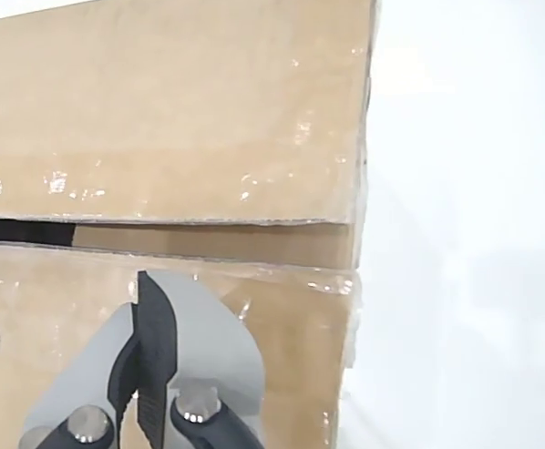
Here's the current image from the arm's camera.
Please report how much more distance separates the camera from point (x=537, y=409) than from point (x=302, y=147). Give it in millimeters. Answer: 137
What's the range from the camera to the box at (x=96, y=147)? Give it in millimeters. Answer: 166
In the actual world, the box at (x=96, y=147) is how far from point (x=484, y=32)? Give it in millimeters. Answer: 301
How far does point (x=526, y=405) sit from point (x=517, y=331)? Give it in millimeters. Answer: 45
